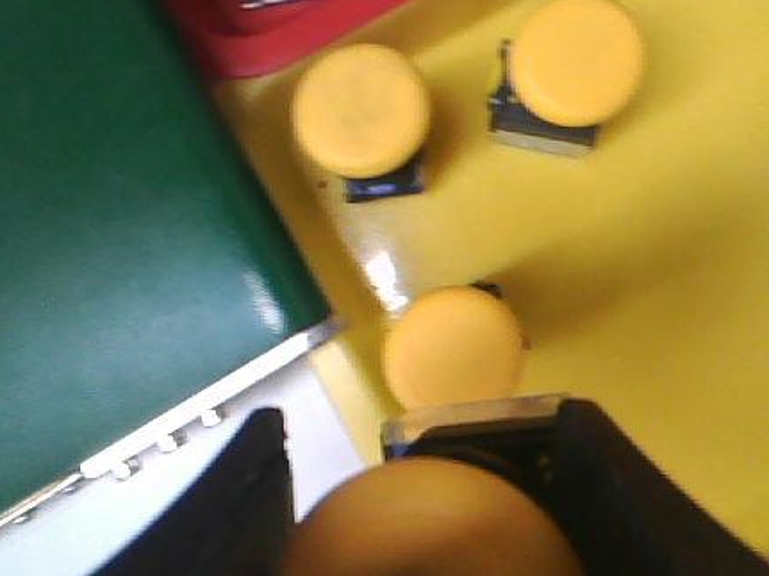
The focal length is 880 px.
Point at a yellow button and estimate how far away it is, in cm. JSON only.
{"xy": [363, 95], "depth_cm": 24.4}
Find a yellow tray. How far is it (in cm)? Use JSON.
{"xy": [759, 271], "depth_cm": 31.2}
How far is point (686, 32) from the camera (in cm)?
32.0
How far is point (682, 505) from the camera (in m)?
0.088
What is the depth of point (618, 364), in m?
0.311
